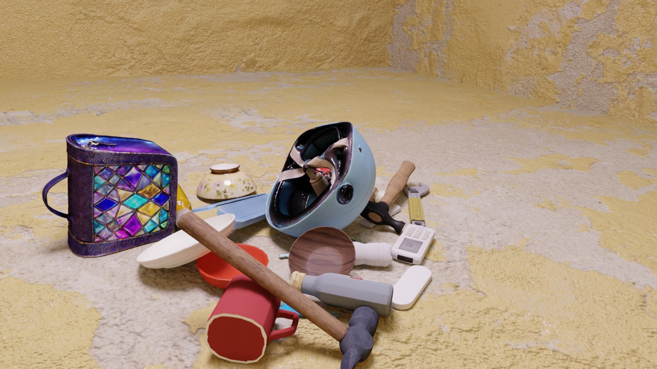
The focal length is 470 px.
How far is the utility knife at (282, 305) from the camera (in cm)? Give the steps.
Edge pixels: (223, 294), (340, 313)
Actual size across the view: about 18.7 cm
Apparent size = sqrt((340 - 223)^2 + (313 - 294)^2) = 119 px
Depth = focal length * actual size / apparent size = 470 * 18.7 / 119 = 73.9 cm
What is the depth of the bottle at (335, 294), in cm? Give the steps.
Edge pixels: (290, 280), (391, 301)
Actual size across the view: about 16.4 cm
Apparent size = sqrt((391 - 290)^2 + (301 - 280)^2) = 103 px
Depth = focal length * actual size / apparent size = 470 * 16.4 / 103 = 74.8 cm
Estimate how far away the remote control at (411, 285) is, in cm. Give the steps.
Edge pixels: (423, 266), (393, 308)
Actual size across the view: about 8.9 cm
Apparent size = sqrt((423 - 393)^2 + (308 - 266)^2) = 52 px
Depth = focal length * actual size / apparent size = 470 * 8.9 / 52 = 80.4 cm
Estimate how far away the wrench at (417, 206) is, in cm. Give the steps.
Edge pixels: (419, 182), (414, 224)
Actual size across the view: about 10.3 cm
Apparent size = sqrt((419 - 414)^2 + (224 - 182)^2) = 42 px
Depth = focal length * actual size / apparent size = 470 * 10.3 / 42 = 115.3 cm
